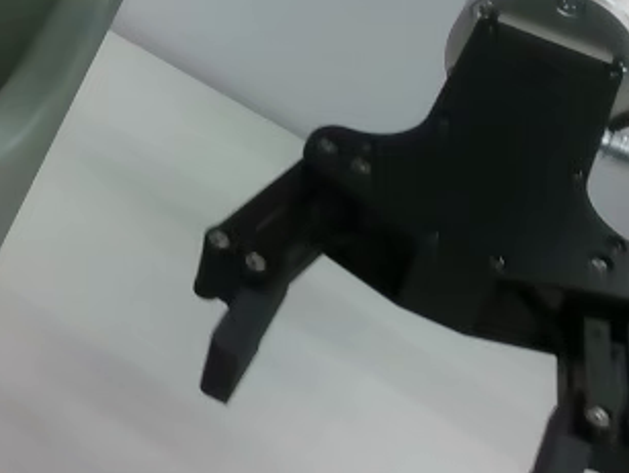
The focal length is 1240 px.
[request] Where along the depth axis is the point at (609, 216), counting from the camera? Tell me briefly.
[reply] It's about 84.0 cm away.
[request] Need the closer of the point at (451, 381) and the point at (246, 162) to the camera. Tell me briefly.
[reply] The point at (451, 381) is the nearer one.
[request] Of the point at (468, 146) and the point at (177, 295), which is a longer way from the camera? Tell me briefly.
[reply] Looks like the point at (177, 295).
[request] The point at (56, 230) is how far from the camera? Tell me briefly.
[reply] It's 56.2 cm away.
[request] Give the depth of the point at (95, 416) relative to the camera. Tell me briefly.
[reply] Roughly 45.3 cm.
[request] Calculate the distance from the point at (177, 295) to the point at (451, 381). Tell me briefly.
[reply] Looks like 15.4 cm.
